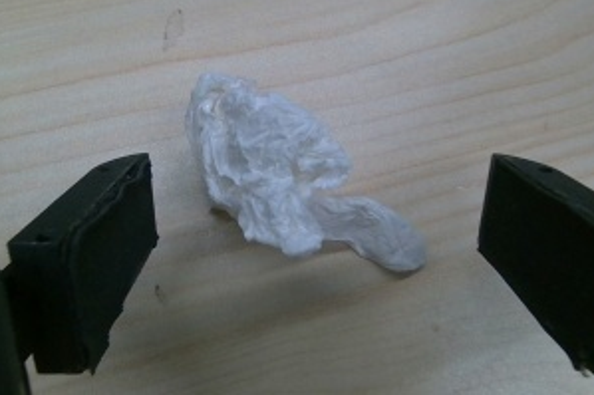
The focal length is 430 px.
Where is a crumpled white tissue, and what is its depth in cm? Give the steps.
Position in the image: (283, 173)
Edge pixels: (247, 239), (337, 143)
Apparent size = √((337 - 247)² + (239 - 143)²) = 132 px
Actual size ≈ 2.9 cm
Depth = focal length × actual size / apparent size = 430 × 2.9 / 132 = 9.4 cm
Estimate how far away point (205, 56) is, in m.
0.136
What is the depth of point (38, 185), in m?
0.119
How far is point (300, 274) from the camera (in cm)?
11.4
